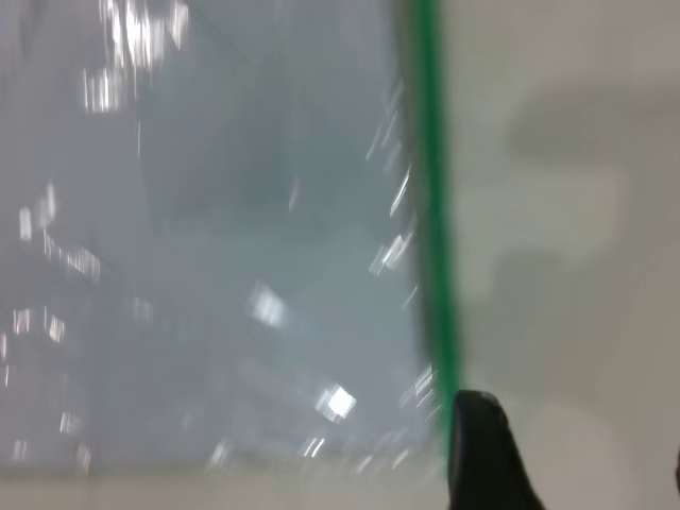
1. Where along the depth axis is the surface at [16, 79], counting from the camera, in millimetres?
284
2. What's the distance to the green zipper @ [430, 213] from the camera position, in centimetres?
25.6
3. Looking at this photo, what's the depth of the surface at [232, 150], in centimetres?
26.9
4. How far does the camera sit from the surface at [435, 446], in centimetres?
27.5
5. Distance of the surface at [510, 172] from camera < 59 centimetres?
Yes
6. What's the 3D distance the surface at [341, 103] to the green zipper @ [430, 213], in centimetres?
5.6
